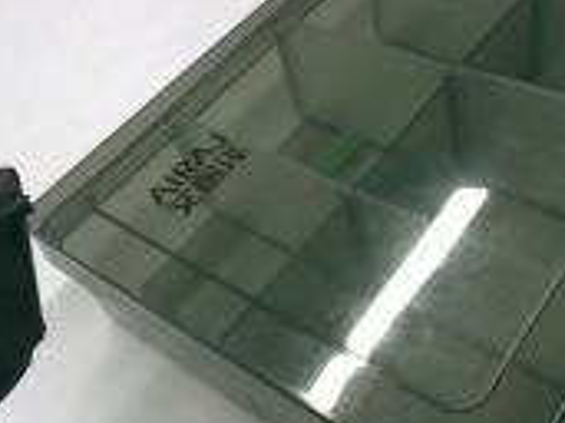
What's the z-distance of the box at pixel (444, 133) from the camera in mm? Digits only.
198
Depth estimate for the spot at pixel (84, 34), please. Report lengths in mm. Digits only.
329
I'm trying to figure out how much farther back the spot at pixel (107, 123) is than the spot at pixel (150, 312). Any idea in mm? Digits only.
121
Estimate how far the box at pixel (444, 133) lies from the spot at pixel (150, 312) in the physical scene. Report lengths in mm. Digits only.
94
From this vantage point, how far off is the spot at pixel (170, 414) in mm? Digits only.
190
depth from camera for the spot at pixel (28, 104)
Report lengths in mm. Digits only.
301
Along the viewing direction, how far away is the spot at pixel (365, 259) in mm? Digits only.
156
